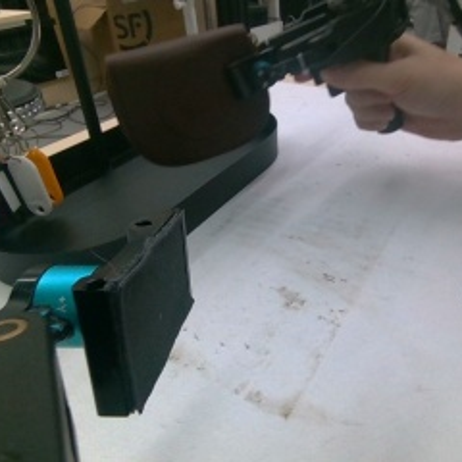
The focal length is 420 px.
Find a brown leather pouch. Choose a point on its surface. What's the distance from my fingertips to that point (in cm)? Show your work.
Where the fingertips would meet: at (328, 258), depth ≈ 11.4 cm
Brown leather pouch: at (185, 120), depth ≈ 28.7 cm
Ahead = object depth − fingertip depth = 28.7 − 11.4 = 17.3 cm
Right of the fingertips ≈ -8.3 cm
Down from the fingertips ≈ -8.4 cm
Total distance = √(ahead² + right² + down²) = √(17.3² + (-8.3)² + (-8.4)²) = 20.9 cm
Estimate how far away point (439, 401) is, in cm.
20.1
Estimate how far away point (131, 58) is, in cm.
26.4
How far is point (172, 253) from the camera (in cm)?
9.5
